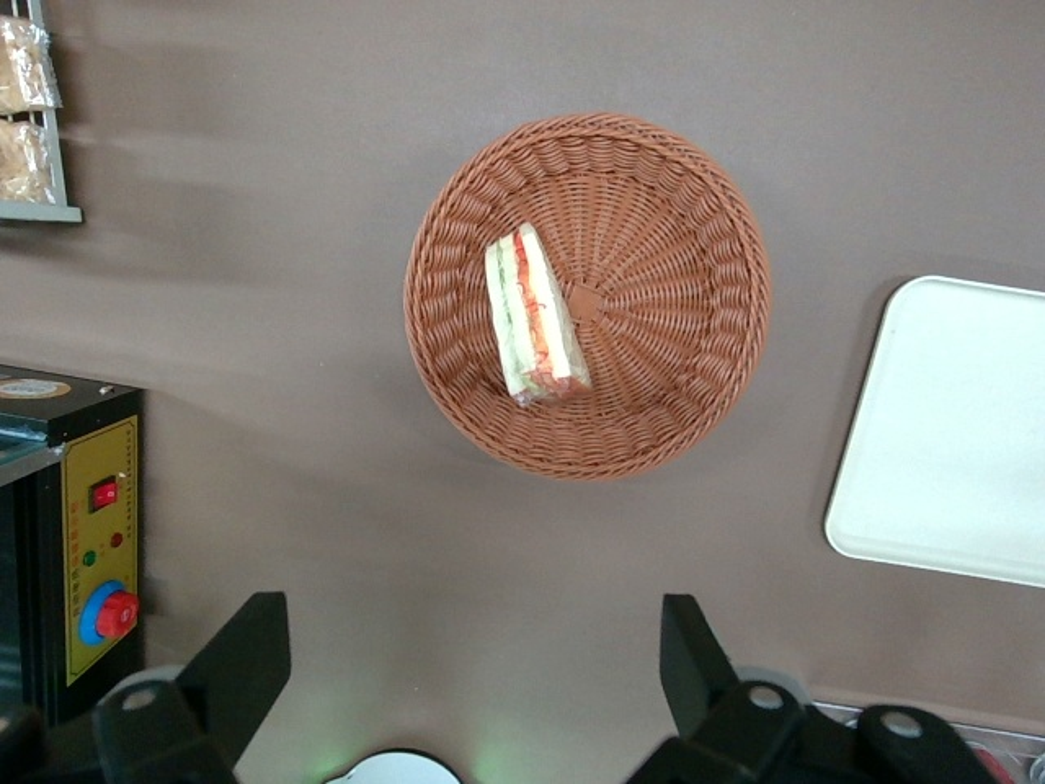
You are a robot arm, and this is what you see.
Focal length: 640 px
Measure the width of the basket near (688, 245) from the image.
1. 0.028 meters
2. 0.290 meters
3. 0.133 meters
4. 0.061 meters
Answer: 2. 0.290 meters
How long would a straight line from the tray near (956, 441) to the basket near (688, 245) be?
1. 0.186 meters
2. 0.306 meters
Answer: 2. 0.306 meters
